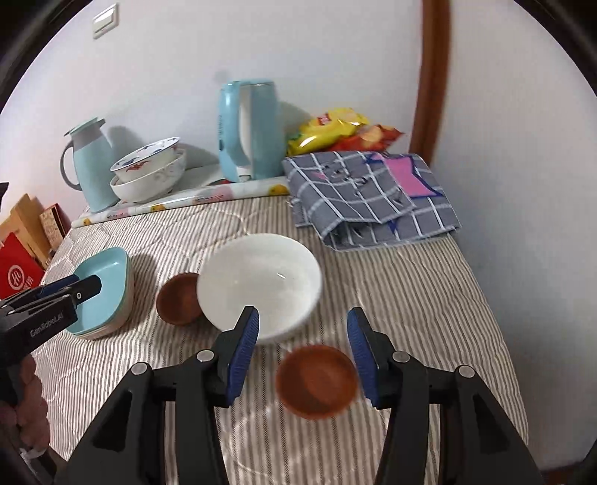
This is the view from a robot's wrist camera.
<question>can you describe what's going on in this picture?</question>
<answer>a pair of black gripper jaws with blue tips reaches over a table covered in a striped cloth, with bowls and dishes laid out on it. along the back there are a pitcher, a kettle, stacked bowls, some shiny packets and a folded checked cloth. part of another gripper and someone's fingers show at the left edge.</answer>
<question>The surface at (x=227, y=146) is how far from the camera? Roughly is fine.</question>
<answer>About 0.33 metres.</answer>
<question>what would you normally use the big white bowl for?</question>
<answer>holding or serving food</answer>
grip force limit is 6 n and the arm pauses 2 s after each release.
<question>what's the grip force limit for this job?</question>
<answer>6 n</answer>
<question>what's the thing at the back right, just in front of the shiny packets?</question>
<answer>a folded checked cloth</answer>
